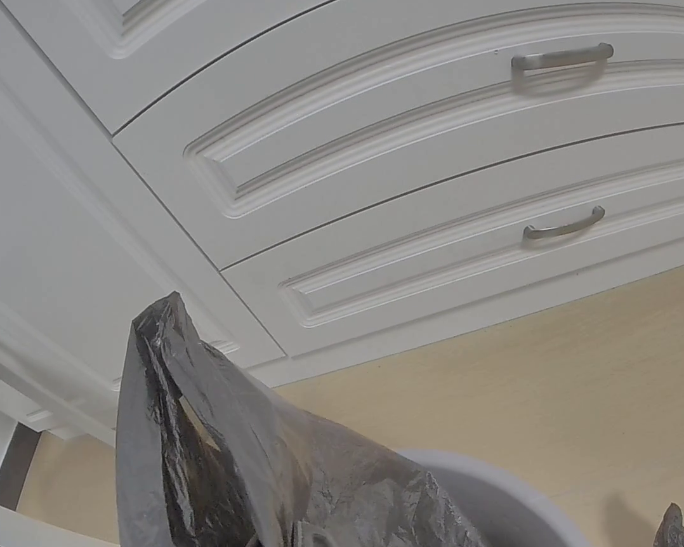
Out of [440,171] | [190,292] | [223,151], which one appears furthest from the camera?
[190,292]

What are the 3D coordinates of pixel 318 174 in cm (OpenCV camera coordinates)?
(-2.0, -9.4, 31.5)

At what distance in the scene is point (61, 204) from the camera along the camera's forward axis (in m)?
0.28

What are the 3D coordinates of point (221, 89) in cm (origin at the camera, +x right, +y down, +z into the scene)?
(-9.3, -15.7, 25.5)

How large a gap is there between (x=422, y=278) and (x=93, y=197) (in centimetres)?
38.3

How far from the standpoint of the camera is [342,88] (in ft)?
0.89

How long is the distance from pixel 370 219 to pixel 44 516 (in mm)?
1020

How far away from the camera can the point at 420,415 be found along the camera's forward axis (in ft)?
1.40

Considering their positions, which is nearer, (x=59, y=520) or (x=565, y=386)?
(x=565, y=386)

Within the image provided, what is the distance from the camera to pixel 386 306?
0.43 metres

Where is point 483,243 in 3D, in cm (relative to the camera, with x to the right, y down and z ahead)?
(16.5, -3.9, 38.3)

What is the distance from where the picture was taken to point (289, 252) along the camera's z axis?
365 millimetres

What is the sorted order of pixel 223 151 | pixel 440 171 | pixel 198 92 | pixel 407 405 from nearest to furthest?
pixel 198 92
pixel 223 151
pixel 440 171
pixel 407 405

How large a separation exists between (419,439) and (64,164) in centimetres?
52.5

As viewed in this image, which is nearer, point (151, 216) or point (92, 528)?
point (151, 216)

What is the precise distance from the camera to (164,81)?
24.2 centimetres

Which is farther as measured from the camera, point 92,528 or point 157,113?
point 92,528

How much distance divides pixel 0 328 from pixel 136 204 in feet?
1.24

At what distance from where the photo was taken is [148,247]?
1.096ft

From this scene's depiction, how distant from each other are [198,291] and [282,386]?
24.8 centimetres

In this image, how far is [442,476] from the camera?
15.9cm

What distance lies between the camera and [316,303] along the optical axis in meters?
0.42

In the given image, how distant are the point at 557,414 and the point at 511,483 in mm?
295
